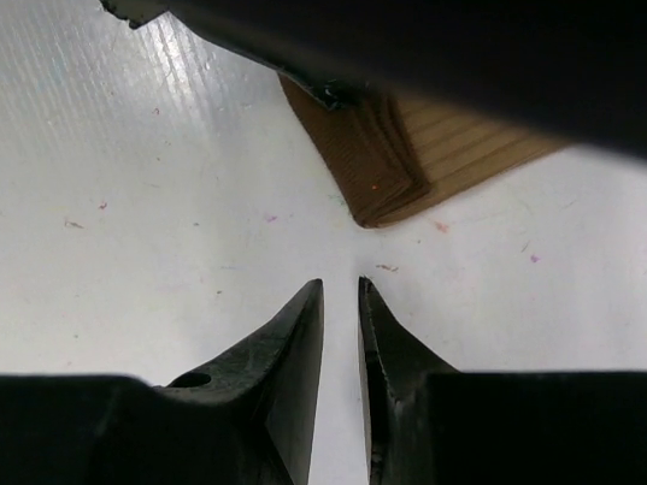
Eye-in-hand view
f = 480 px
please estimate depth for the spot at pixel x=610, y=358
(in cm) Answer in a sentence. Measured from the camera, the spot at pixel x=610, y=358 is 20.0 centimeters away.
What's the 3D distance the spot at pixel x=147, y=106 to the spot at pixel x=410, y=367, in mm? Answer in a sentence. The estimated distance from the spot at pixel x=410, y=367 to the spot at pixel x=147, y=106 is 145 millimeters.
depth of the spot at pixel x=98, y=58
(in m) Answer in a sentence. Looking through the camera, the spot at pixel x=98, y=58 is about 0.175 meters away.
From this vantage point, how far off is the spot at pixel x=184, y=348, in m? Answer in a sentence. The depth of the spot at pixel x=184, y=348 is 0.205 meters.
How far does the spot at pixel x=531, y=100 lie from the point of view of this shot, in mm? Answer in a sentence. Measured from the camera, the spot at pixel x=531, y=100 is 165 millimeters away.
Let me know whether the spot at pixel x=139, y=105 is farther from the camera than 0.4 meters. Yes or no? no
